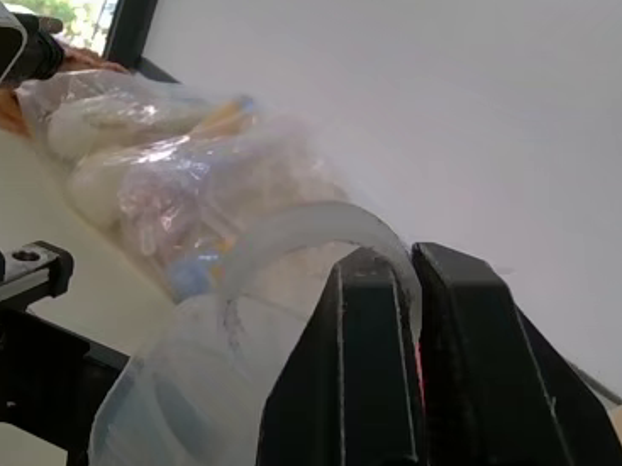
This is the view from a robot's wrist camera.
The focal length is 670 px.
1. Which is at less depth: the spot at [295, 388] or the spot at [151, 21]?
the spot at [295, 388]
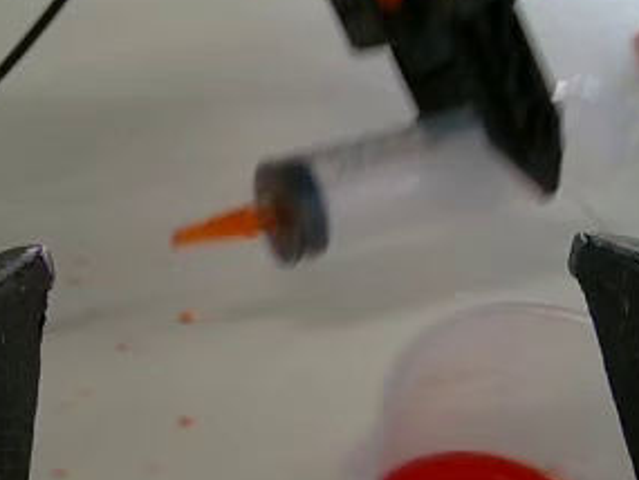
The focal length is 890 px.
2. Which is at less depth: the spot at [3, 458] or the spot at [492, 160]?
the spot at [3, 458]
